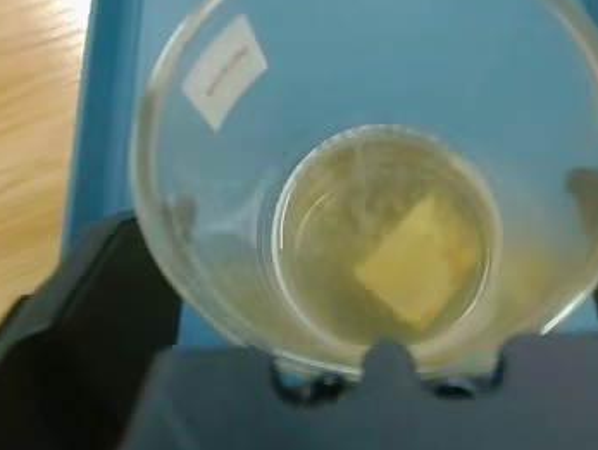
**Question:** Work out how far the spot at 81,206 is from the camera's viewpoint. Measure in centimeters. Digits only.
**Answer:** 16.6

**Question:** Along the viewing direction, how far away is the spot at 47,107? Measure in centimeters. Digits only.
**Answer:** 18.8

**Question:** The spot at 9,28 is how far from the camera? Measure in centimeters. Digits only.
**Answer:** 20.1

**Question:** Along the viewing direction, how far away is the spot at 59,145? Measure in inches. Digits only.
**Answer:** 7.2

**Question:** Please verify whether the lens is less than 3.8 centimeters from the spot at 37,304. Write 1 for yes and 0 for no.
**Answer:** 0

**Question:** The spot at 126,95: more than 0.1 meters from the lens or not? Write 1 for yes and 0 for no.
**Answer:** 1

